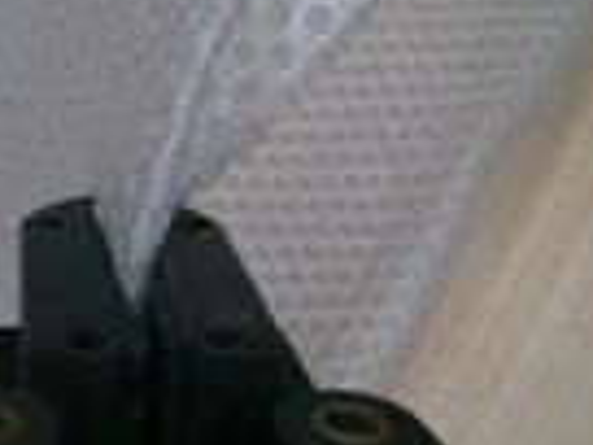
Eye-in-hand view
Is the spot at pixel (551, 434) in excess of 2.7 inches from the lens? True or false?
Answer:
true
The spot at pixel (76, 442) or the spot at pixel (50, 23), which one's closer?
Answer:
the spot at pixel (76, 442)
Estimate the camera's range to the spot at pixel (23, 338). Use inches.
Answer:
3.3 inches
